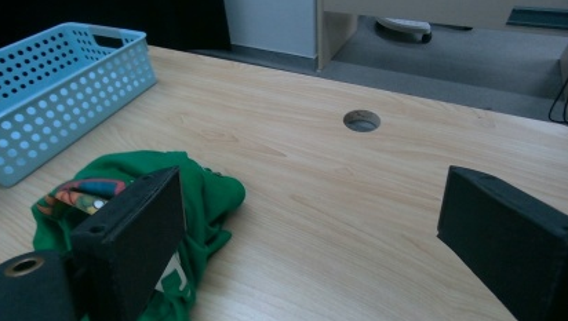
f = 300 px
<question>Does the spot at (406, 266) sit beyond the 2 feet mark from the camera? (yes/no)</question>
<answer>no</answer>
<question>Estimate depth: the spot at (468, 72). Round it.</question>
<answer>About 5 feet.</answer>
<question>For this image, determine the depth of the spot at (550, 157). Round it.</question>
<answer>The depth is 1 foot.</answer>
<question>Which is nearer to the camera, would you say: the spot at (437, 269) or the spot at (320, 70)?</question>
<answer>The spot at (437, 269) is the nearer one.</answer>
<question>Estimate the camera's range to the spot at (157, 33). Round it.</question>
<answer>Looks like 5 feet.</answer>
